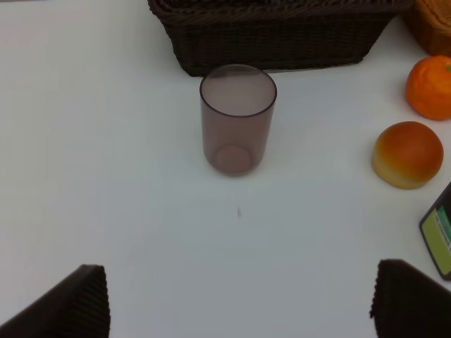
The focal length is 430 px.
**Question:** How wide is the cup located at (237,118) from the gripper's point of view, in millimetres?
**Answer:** Measured across, the cup located at (237,118) comes to 64 millimetres.

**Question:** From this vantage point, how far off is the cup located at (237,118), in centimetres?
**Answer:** The cup located at (237,118) sits 35.2 centimetres from the camera.

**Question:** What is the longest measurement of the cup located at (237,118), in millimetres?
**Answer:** In the real world, the longest dimension of the cup located at (237,118) is about 107 millimetres.

